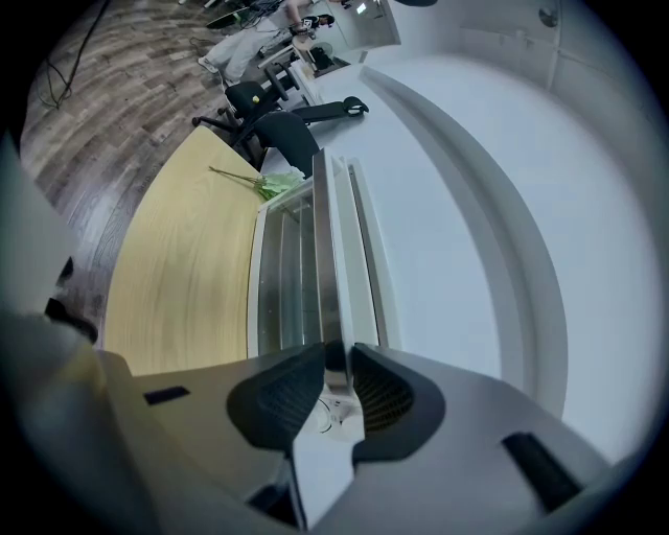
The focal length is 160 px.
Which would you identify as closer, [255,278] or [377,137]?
[255,278]

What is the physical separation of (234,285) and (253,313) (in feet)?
0.23

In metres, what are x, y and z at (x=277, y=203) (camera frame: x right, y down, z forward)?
(-0.139, -0.144, 0.330)

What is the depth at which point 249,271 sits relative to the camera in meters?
0.31

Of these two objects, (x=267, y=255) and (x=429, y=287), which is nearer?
(x=267, y=255)

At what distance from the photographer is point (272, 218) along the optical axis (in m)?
0.33

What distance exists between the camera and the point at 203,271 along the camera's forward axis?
22.4cm

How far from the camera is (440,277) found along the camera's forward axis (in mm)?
528

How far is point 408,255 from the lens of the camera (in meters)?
0.60

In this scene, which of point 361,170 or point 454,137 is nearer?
point 361,170

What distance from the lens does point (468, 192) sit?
21.82 inches

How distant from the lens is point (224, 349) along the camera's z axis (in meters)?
0.22

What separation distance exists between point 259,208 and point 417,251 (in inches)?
22.10

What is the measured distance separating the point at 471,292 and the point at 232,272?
720 mm

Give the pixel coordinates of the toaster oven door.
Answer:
[284, 281]

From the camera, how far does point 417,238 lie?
599 mm

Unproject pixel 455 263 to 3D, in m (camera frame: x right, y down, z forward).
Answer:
(0.436, -0.011, 0.518)

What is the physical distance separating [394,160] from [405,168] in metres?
0.09
